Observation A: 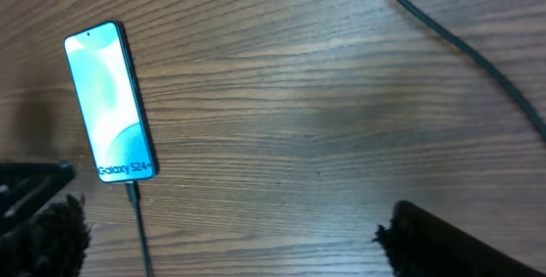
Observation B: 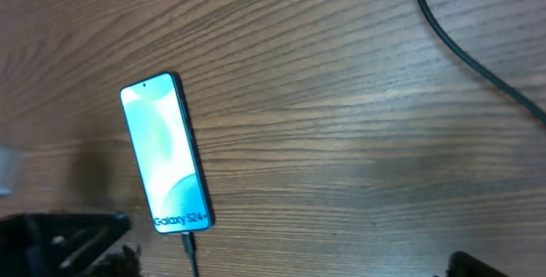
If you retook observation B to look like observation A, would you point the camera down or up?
Down.
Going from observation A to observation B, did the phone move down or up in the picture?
Down.
